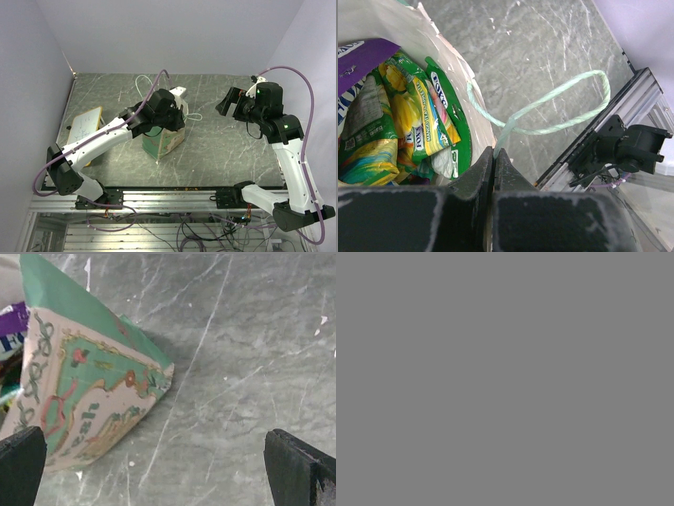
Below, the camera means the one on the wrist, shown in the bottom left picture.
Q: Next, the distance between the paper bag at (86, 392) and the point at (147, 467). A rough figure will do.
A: 20 centimeters
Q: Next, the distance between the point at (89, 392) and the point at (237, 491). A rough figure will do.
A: 23 centimeters
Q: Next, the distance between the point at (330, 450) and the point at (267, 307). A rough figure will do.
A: 18 centimeters
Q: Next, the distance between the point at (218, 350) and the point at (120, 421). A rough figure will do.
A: 15 centimeters
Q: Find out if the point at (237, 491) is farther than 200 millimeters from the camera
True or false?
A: true
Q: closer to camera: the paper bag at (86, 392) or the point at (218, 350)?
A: the paper bag at (86, 392)
